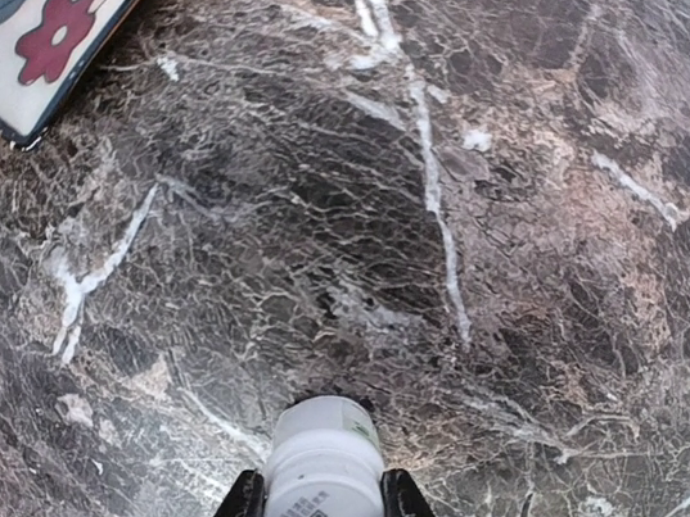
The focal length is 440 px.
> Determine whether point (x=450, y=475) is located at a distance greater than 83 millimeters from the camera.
yes
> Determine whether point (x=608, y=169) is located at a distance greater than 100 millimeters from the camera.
yes
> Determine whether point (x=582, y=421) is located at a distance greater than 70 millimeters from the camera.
yes
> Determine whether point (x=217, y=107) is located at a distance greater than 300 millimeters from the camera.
no
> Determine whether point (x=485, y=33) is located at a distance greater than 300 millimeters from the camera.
no
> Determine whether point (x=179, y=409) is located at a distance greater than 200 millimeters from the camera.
no
